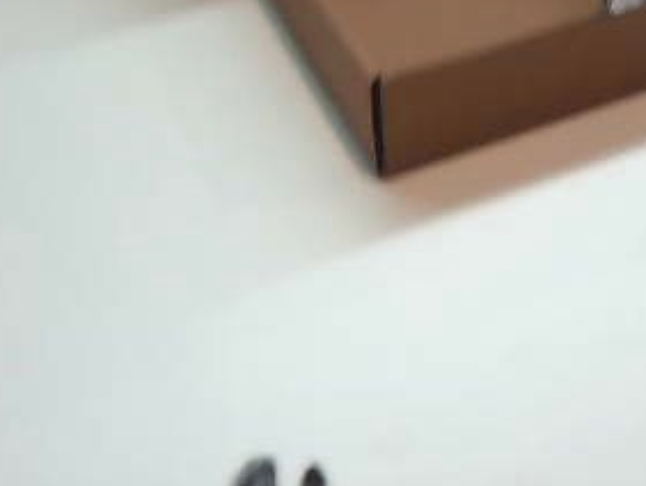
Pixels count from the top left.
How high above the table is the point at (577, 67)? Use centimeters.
3.4 centimetres

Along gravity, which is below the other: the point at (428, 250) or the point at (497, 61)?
the point at (428, 250)

